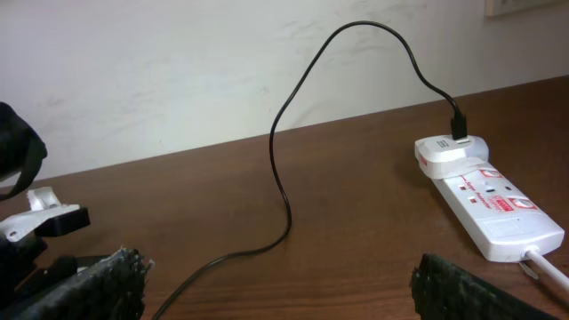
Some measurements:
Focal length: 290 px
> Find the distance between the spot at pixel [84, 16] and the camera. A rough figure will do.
The camera is 0.54 m from the spot at pixel [84, 16].
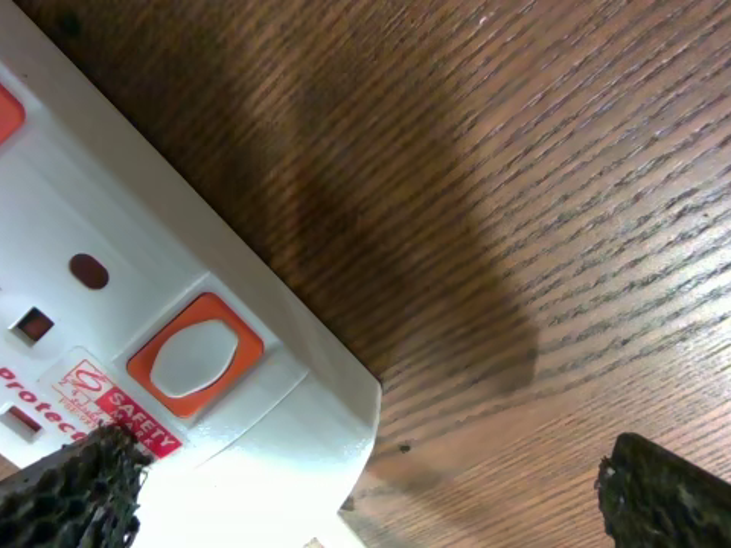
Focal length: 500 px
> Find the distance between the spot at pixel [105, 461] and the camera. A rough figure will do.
The camera is 0.09 m from the spot at pixel [105, 461].
